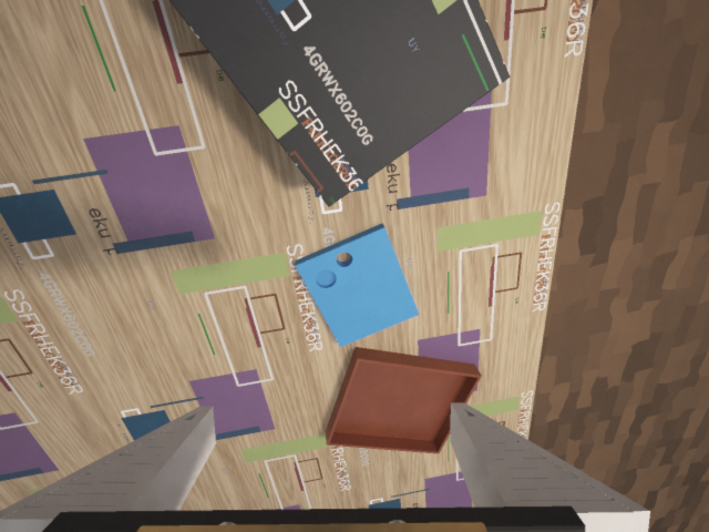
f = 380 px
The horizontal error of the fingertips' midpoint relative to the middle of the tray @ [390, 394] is 9 inches.
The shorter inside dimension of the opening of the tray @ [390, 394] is 5 inches.
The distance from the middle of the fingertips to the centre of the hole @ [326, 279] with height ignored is 2 inches.
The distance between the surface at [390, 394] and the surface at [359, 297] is 5 inches.
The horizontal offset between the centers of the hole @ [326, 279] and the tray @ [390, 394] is 7 inches.
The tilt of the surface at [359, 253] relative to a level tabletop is 0 degrees.
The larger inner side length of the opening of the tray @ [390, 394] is 5 inches.
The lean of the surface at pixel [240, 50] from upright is 90 degrees.
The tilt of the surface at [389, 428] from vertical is 90 degrees.
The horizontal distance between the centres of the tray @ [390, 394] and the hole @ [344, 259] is 8 inches.
